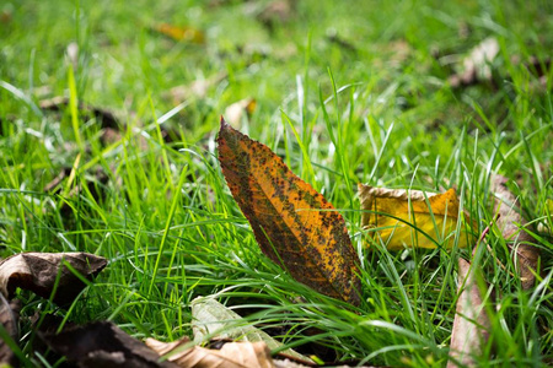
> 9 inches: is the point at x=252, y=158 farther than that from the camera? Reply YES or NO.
YES.
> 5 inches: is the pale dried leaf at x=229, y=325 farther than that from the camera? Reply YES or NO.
YES.
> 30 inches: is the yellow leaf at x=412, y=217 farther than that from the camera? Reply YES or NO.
NO.
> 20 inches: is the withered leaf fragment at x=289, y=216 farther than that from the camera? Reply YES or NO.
NO.
